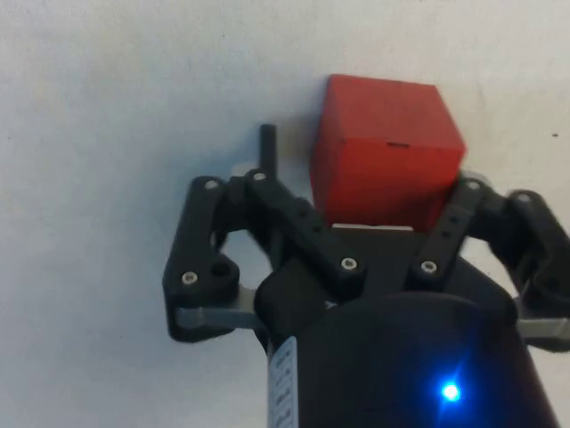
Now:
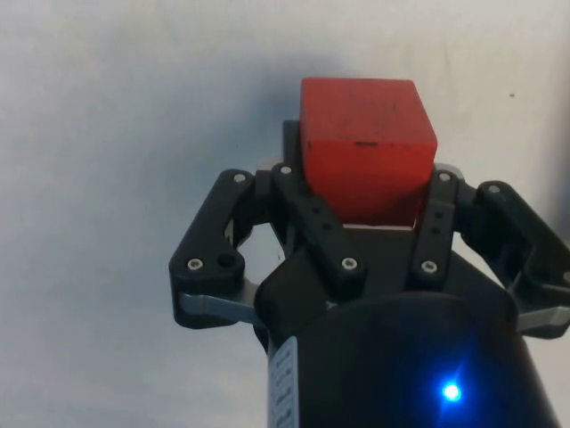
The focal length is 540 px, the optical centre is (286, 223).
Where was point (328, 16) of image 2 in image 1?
[339, 52]
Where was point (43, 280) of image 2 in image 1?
[20, 340]
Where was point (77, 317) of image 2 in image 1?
[60, 376]
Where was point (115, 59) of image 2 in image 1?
[88, 105]
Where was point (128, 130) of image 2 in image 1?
[107, 182]
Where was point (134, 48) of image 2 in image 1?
[110, 92]
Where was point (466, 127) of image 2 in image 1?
[500, 171]
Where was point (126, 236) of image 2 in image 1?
[111, 293]
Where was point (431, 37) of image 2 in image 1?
[462, 73]
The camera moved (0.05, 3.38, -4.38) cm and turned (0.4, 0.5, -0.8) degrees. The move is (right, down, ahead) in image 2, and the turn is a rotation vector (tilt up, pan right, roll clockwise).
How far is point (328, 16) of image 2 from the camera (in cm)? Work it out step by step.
Match in image 1: (339, 52)
Lens distortion: small
With the camera's turn undone = (339, 52) rotated by (-0.4, -0.5, 0.8) degrees = (336, 57)
Disparity in y = 57 - 16 = 41 px
Pixels from centre = 57 - 223 = -166 px
Depth = (focal length · move down - pixels from centre · move ahead) / disparity = (540 · 3.38 - (-166) · (-4.38)) / 41 = (1825.2 - 727.08) / 41 = 1098.12 / 41 = 26.8 cm
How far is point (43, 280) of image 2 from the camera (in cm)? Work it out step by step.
Match in image 1: (20, 340)
Lens distortion: small
With the camera's turn undone = (20, 340) rotated by (-0.4, -0.5, 0.8) degrees = (12, 341)
Disparity in y = 341 - 280 = 61 px
Pixels from centre = 341 - 223 = 118 px
Depth = (focal length · move down - pixels from centre · move ahead) / disparity = (540 · 3.38 - 118 · (-4.38)) / 61 = (1825.2 - (-516.84)) / 61 = 2342.04 / 61 = 38.4 cm
